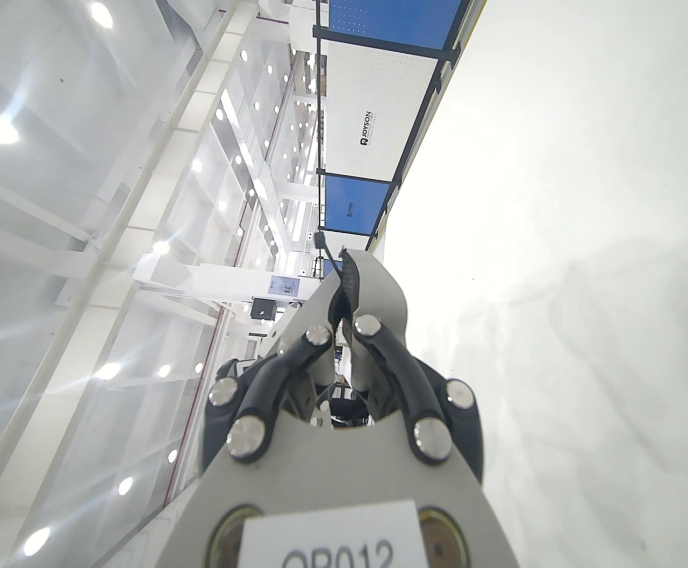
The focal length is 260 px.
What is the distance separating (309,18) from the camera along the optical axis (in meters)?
6.05

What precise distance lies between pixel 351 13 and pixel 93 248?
18.749 feet

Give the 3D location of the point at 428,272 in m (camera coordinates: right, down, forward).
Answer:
(0.109, 0.004, 0.332)

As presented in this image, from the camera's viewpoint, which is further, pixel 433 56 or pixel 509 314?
pixel 433 56

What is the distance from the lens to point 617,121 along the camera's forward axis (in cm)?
12.1

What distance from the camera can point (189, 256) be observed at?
5.69 m

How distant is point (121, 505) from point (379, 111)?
8.12 m

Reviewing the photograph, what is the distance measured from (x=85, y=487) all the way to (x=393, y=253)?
6.83m

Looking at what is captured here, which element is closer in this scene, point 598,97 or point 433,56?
point 598,97

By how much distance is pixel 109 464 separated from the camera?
4.36 metres

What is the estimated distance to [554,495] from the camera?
125 mm

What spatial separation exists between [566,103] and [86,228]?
643.3 cm

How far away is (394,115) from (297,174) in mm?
5430

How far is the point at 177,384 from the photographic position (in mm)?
5800

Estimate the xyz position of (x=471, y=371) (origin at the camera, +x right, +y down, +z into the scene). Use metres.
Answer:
(0.106, 0.088, 0.209)

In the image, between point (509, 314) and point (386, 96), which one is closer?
point (509, 314)

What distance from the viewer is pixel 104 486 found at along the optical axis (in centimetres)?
426.4

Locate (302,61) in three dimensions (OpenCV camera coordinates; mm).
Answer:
(-1415, -6350, 7363)

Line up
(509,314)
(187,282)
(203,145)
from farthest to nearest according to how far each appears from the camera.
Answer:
(203,145) → (187,282) → (509,314)

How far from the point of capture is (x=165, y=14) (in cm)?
489.9

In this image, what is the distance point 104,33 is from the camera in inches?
154.41

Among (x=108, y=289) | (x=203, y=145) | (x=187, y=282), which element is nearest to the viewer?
(x=108, y=289)

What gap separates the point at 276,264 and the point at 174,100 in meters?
4.42
